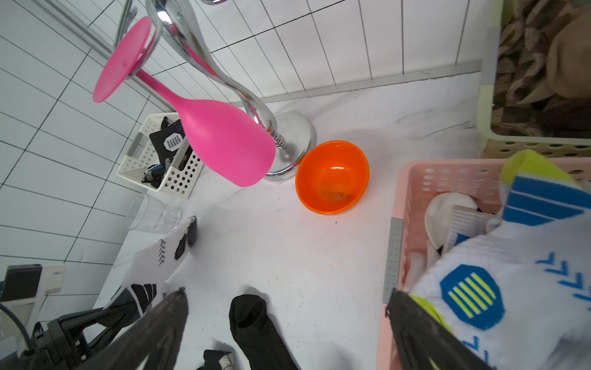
**Question:** Find the depth of the spot at [45, 54].
**Answer:** ~51.0 cm.

**Question:** distance from camera to the spot at [519, 291]?
**Answer:** ~16.0 cm.

**Question:** Is it the spot at [395, 258] or the spot at [99, 143] that's farther from the camera?
**Answer:** The spot at [99, 143].

**Question:** Is the spot at [387, 296] less than 8.8 cm from the camera? True or false?
**Answer:** False.

**Question:** Find which of the spot at [411, 29] and the spot at [109, 73] lies farther from the camera.
**Answer:** The spot at [411, 29].

